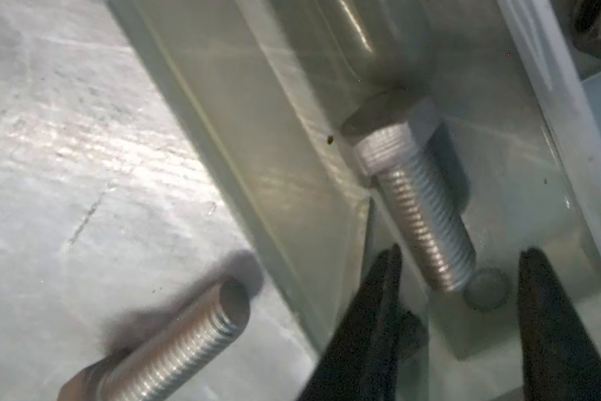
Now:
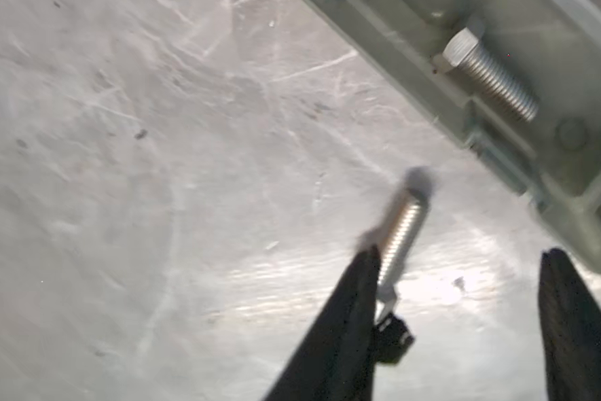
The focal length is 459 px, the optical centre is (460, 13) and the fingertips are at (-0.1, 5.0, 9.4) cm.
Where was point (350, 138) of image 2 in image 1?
[159, 175]
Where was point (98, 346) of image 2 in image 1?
out of view
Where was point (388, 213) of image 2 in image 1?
[184, 302]
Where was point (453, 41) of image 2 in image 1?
[384, 134]
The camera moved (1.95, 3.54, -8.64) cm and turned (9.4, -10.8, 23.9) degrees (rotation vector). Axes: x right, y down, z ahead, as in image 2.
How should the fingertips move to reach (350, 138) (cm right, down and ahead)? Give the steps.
Match in image 1: (159, 175)
Lens distortion: small
Without the rotation = (159, 175) rotated by (-9.4, 10.8, -23.9) degrees = (351, 340)
Parallax in y = 340 - 138 = 202 px
Pixels from centre = 340 - 13 = 327 px
Depth = (focal length * move down - pixels from centre * move ahead) / parallax = (459 * 3.54 - 327 * (-8.64)) / 202 = (1624.86 - (-2825.28)) / 202 = 4450.14 / 202 = 22.0 cm
Right of the camera ~ -5.3 cm
Down from the camera ~ 5.6 cm
From the fingertips = (right, down, depth) - fingertips = (-5.3, 5.6, 22.0) - (-0.1, 5.0, 9.4) = (-5.2, 0.6, 12.6) cm
Between the fingers? no
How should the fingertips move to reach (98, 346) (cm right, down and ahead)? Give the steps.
Match in image 1: out of view, so can't triangulate
Depth by eye ~ 22.5 cm
Right of the camera ~ -17.8 cm
Down from the camera ~ 15.4 cm
From the fingertips = (right, down, depth) - fingertips = (-17.8, 15.4, 22.5) - (-0.1, 5.0, 9.4) = (-17.7, 10.4, 13.1) cm
Between the fingers? no
